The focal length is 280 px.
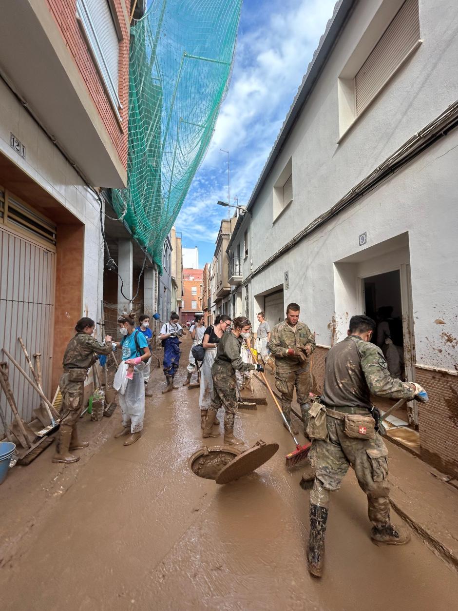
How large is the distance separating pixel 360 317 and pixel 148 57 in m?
6.34

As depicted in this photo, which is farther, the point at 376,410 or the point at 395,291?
the point at 395,291

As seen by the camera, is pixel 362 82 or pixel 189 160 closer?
pixel 362 82

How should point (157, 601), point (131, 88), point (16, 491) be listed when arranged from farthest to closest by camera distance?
point (131, 88) → point (16, 491) → point (157, 601)

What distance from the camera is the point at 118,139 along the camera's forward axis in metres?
4.98

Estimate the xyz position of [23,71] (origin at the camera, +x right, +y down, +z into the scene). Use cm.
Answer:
(-217, -247, 291)

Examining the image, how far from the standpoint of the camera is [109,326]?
8.62m

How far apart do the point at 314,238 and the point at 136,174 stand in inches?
168

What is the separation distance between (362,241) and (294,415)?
10.2 ft

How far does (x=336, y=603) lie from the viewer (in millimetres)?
1644

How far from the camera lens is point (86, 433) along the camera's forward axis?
408cm

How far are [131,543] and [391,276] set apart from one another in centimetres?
695

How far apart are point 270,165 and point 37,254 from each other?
288 inches

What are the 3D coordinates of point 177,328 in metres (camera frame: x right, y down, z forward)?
(-1.28, 0.57, 6.80)

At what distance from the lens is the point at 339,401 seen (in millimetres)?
2057

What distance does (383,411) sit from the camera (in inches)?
176

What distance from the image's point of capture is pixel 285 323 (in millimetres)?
4242

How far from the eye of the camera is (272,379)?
24.9 feet

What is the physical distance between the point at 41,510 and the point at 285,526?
2152 mm

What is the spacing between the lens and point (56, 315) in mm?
4852

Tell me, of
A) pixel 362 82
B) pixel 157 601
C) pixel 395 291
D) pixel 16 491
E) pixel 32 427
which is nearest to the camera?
pixel 157 601

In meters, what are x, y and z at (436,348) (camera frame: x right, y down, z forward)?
(2.25, 0.47, 2.98)

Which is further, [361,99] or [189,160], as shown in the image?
[189,160]
